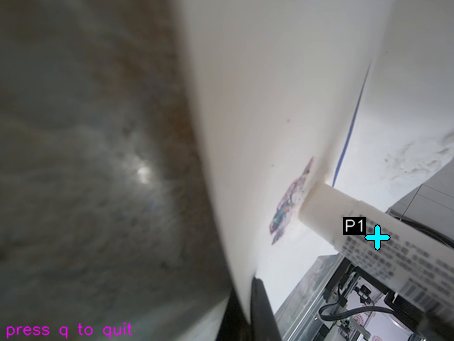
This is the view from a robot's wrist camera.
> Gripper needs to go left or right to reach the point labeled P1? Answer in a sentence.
Relative to the gripper, the point labeled P1 is on the right.
